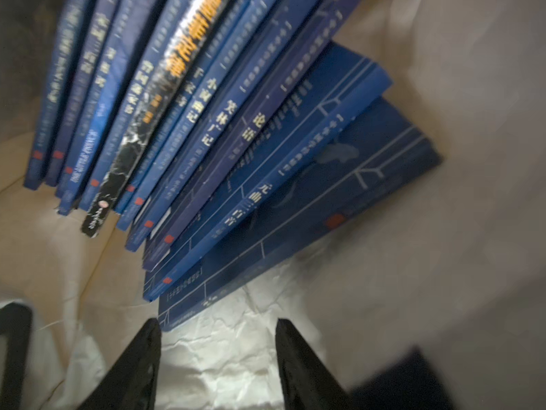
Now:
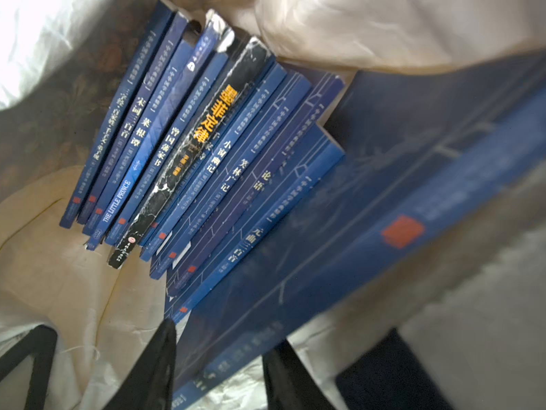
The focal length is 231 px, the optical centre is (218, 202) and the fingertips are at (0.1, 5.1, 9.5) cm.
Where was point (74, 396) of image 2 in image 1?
[58, 373]
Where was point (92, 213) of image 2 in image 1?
[61, 173]
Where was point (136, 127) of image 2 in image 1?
[100, 60]
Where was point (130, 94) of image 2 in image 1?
[86, 7]
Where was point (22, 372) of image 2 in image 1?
out of view
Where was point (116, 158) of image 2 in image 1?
[80, 102]
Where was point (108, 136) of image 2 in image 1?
[63, 70]
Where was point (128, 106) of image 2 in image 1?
[86, 26]
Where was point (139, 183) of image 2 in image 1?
[110, 135]
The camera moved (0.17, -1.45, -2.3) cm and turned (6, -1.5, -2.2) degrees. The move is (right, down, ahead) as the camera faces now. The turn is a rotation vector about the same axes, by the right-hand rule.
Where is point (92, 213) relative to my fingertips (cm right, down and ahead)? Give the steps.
In image 1: (61, 173)
Lens distortion: small, but non-square pixels can throw off triangulation
Depth by eye ≈ 18.5 cm
Right of the camera = (x - centre x) · depth / focal length = (92 - 218) · 18.5 / 231 = -10.1 cm
Down from the camera = (y - centre y) · depth / focal length = (213 - 202) · 18.5 / 231 = 0.9 cm
From the fingertips = (right, down, depth) - fingertips = (-10.1, 0.9, 18.5) - (0.1, 5.1, 9.5) = (-10.2, -4.2, 9.0) cm
Between the fingers? no
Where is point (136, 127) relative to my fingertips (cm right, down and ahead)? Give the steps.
In image 1: (100, 60)
Lens distortion: small
Without the rotation = (100, 60) rotated by (-6, 1.5, 2.2) degrees = (119, 89)
Disparity in y = 89 - 127 = -38 px
Pixels from centre = 89 - 202 = -113 px
Depth = (focal length · move down - pixels from centre · move ahead) / disparity = (231 · (-1.45) - (-113) · (-2.3)) / (-38) = (-334.95 - 259.9) / (-38) = -594.85 / (-38) = 15.7 cm
Right of the camera ≈ -5.6 cm
Down from the camera ≈ -4.7 cm
From the fingertips = (right, down, depth) - fingertips = (-5.6, -4.7, 15.7) - (0.1, 5.1, 9.5) = (-5.7, -9.8, 6.2) cm
Between the fingers? no
